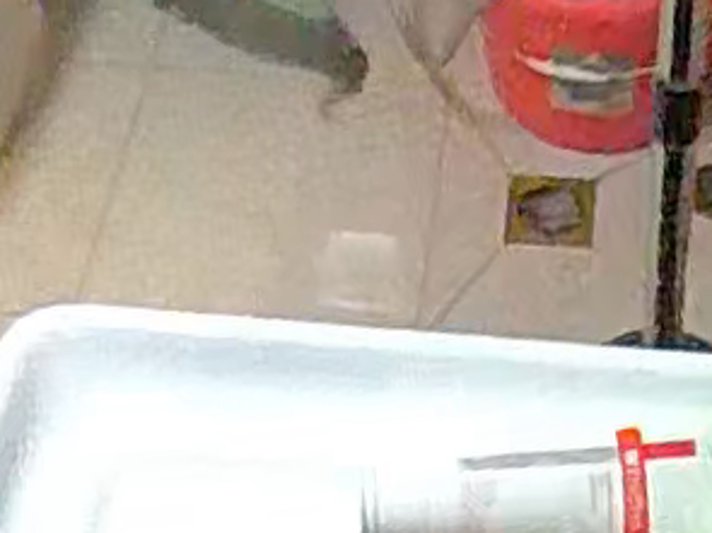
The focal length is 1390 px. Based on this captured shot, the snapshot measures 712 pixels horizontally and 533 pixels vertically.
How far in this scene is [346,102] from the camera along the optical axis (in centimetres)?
201.7

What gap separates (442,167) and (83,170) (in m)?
0.560

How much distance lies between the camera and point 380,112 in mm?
2017

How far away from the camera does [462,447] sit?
58.4cm

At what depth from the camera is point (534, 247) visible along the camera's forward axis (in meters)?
2.004

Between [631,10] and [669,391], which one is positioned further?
[631,10]

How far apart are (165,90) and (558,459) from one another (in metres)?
1.618

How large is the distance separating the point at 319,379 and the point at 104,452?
0.326ft

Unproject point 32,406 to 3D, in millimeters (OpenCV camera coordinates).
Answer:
(-142, 61, 621)

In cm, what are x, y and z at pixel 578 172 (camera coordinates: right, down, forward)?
(30.6, -13.0, 191.1)

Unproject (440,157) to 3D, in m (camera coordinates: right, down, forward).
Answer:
(0.122, -0.157, 2.007)

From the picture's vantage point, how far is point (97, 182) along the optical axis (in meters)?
2.174

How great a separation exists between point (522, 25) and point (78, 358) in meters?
1.262

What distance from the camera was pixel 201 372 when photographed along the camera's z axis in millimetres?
626

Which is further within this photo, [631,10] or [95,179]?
[95,179]

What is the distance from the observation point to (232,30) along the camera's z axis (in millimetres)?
2037

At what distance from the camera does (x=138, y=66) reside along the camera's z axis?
2.099 metres

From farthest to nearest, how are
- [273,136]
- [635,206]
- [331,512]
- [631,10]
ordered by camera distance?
1. [273,136]
2. [635,206]
3. [631,10]
4. [331,512]

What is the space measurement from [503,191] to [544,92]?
0.178m

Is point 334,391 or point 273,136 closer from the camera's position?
point 334,391

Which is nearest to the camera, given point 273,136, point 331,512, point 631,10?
point 331,512

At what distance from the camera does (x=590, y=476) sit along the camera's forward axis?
57.0cm

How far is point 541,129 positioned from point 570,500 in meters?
1.360
